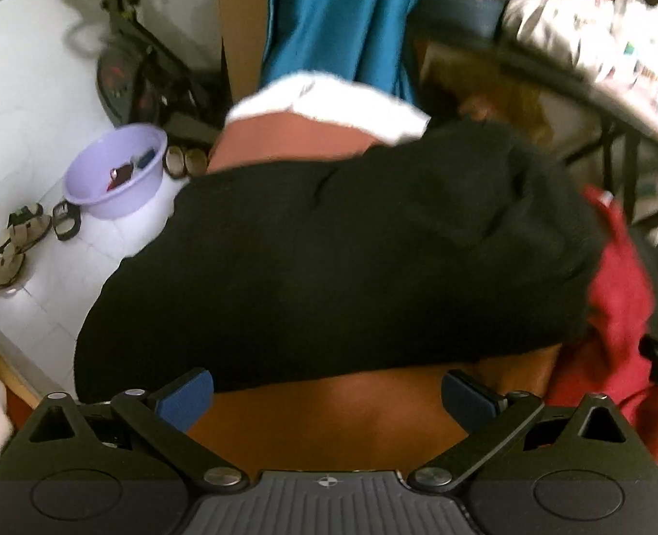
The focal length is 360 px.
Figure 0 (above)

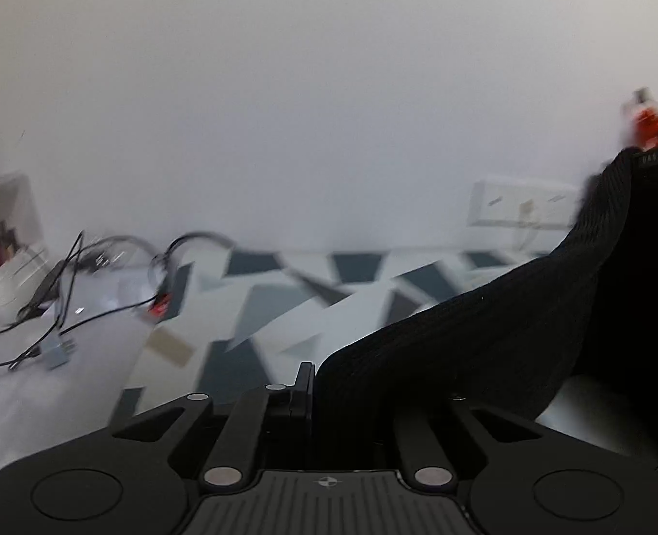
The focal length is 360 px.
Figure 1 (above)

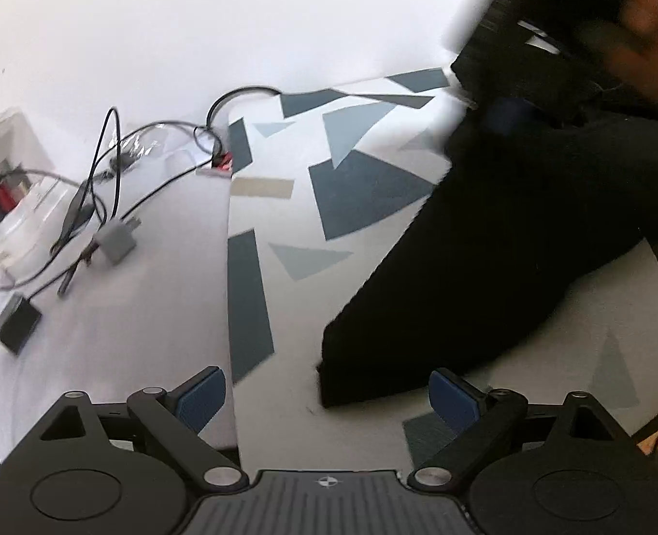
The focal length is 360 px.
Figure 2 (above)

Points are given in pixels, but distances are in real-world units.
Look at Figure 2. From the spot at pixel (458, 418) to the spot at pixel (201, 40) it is 61.1 cm.
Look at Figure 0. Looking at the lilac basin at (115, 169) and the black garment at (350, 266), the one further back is the lilac basin.
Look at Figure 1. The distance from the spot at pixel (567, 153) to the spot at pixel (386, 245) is 40.7 cm.
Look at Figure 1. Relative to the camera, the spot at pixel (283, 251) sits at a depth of 65.4 cm.
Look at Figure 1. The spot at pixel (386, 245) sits 65.7 cm from the camera.
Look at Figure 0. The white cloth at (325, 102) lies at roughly 45.7 cm from the camera.
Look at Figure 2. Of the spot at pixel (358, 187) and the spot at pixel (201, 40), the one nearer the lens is the spot at pixel (358, 187).
